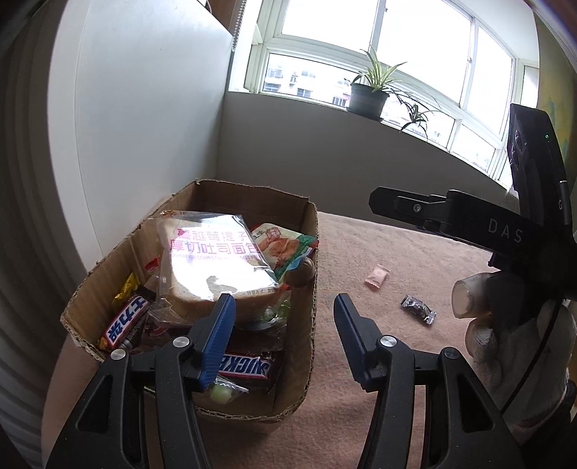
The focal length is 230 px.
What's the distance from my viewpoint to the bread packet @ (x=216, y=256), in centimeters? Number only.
16.6

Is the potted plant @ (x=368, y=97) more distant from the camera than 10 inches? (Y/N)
Y.

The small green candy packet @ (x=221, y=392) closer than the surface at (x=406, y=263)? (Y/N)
Y.

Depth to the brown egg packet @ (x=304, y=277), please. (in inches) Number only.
6.6

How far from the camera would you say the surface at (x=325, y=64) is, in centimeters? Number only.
115.8

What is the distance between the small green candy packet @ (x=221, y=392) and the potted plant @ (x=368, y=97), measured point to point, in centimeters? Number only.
85.3

